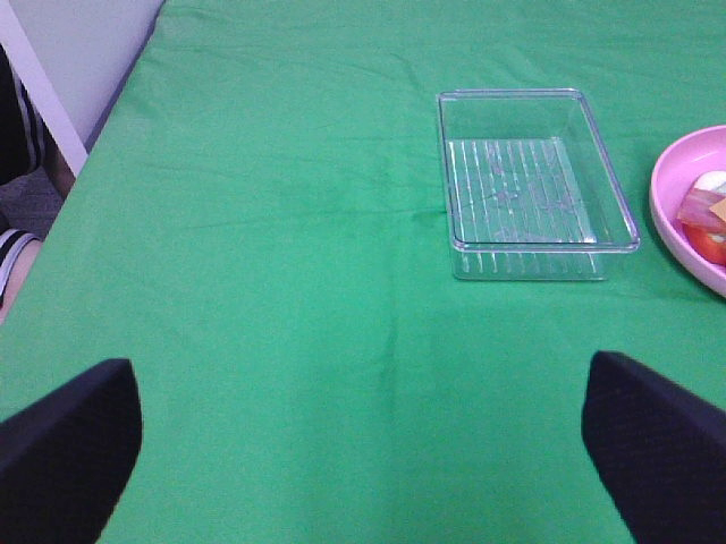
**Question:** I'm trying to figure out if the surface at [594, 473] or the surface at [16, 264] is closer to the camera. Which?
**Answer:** The surface at [594, 473]

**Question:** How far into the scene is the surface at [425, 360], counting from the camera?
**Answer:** 15.6 inches

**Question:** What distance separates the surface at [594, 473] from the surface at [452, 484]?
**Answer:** 3.5 inches

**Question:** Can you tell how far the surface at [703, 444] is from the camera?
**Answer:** 3.3 inches

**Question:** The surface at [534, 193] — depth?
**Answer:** 19.7 inches

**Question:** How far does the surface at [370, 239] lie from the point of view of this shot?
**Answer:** 18.5 inches

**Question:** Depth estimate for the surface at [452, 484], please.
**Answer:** 13.5 inches

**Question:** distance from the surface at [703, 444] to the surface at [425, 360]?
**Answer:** 12.4 inches

